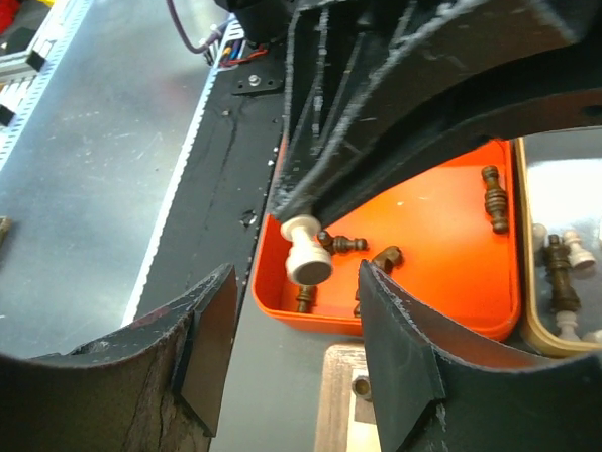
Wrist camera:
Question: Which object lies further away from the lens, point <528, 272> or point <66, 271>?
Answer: Between point <528, 272> and point <66, 271>, the object deeper in the scene is point <66, 271>.

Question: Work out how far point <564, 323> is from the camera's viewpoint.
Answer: As far as I can tell, point <564, 323> is 25.7 centimeters from the camera.

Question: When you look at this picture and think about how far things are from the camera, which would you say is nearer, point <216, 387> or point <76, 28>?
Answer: Point <216, 387> and point <76, 28> differ in depth, and the closer of them is point <216, 387>.

